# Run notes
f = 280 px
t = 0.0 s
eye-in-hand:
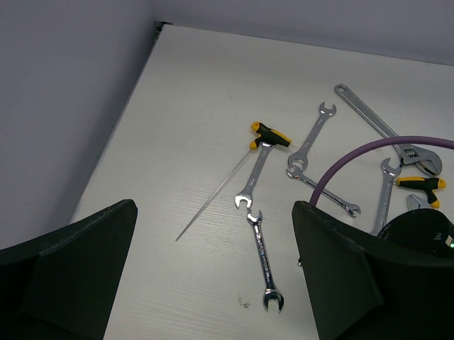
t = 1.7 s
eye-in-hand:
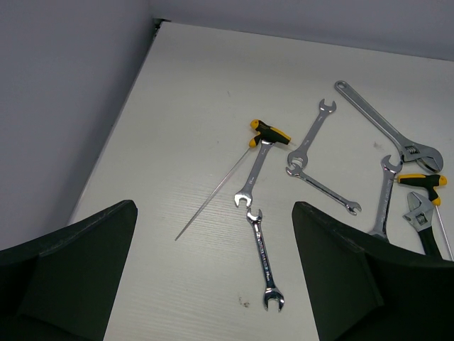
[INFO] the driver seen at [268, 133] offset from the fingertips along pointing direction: 279mm
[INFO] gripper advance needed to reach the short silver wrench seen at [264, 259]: 79mm
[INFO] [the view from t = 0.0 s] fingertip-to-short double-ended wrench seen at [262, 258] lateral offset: right 63mm
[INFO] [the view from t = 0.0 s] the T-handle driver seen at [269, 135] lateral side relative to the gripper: right
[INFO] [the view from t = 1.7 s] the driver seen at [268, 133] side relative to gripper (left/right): right
